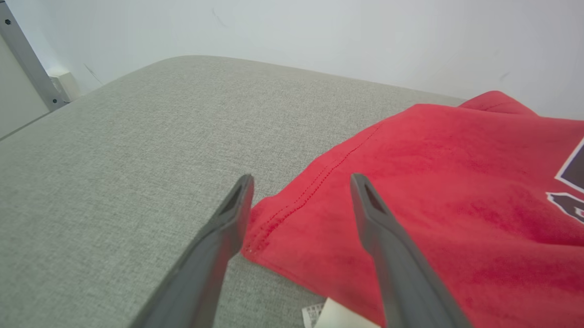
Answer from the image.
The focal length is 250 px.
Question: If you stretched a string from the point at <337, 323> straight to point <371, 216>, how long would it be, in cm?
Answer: That's roughly 6.0 cm.

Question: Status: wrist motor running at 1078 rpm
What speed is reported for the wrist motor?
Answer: 1078 rpm

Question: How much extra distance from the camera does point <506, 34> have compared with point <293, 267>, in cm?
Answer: 27.3 cm behind.

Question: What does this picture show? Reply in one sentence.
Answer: A piece of red cloth, possibly a garment, lies on a grey surface in front of two dark gripper fingers.

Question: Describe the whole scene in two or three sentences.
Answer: A red cloth item with a stitched edge and black-and-white markings lies across the right side of a speckled grey surface. Two dark grey gripper fingers reach in from the bottom, and something small and white is visible near the bottom edge. A pale wall stands behind the surface.

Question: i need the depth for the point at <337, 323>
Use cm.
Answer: Around 10.7 cm.

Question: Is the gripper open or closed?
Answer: The gripper is open, with a gap between its two fingers.

